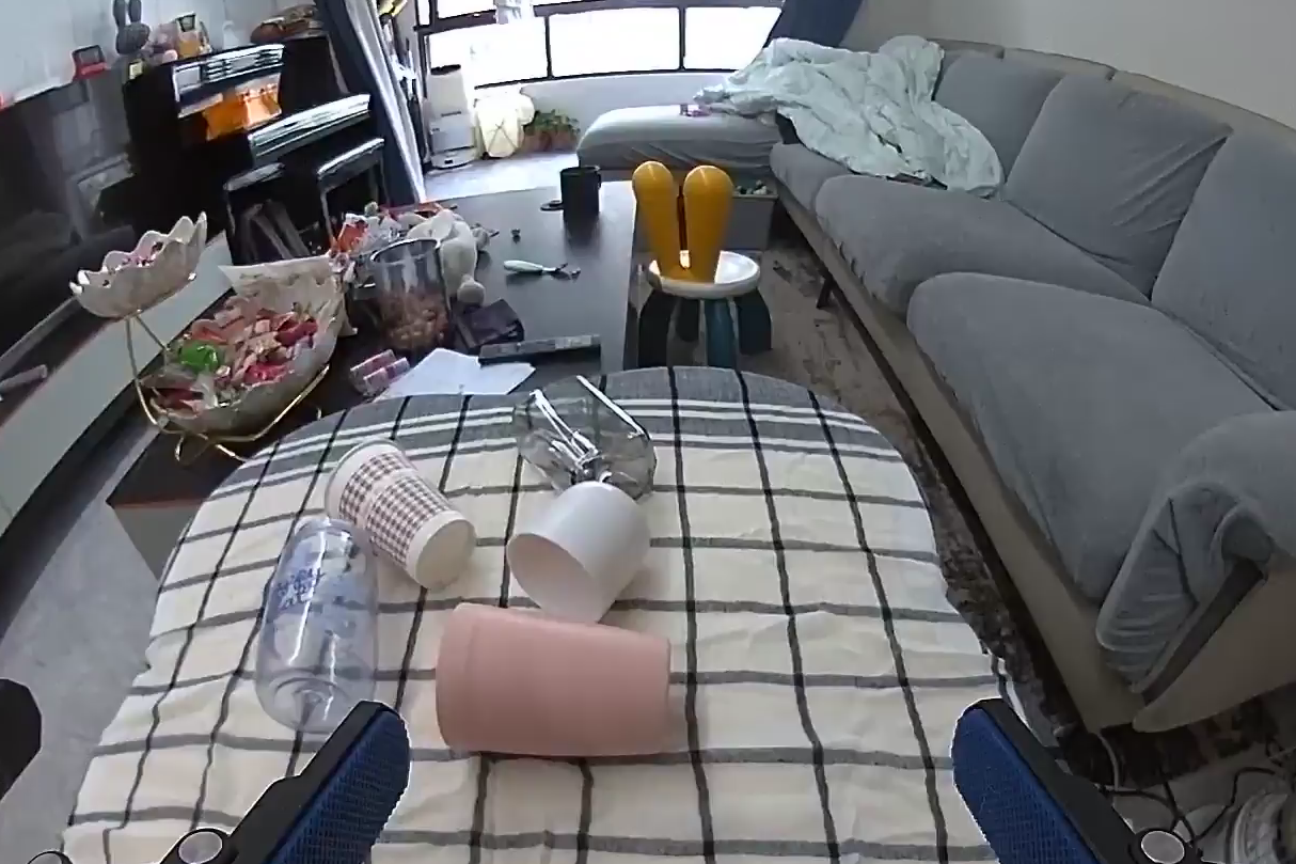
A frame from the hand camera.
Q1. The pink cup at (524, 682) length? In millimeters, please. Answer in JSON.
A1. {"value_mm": 106}

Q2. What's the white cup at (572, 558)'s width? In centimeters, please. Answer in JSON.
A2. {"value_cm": 8.4}

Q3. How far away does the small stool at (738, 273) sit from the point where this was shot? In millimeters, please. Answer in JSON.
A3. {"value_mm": 1411}

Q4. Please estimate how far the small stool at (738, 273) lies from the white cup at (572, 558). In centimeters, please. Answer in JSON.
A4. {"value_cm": 122.5}

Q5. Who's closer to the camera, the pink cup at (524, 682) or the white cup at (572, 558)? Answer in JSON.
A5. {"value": "pink cup"}

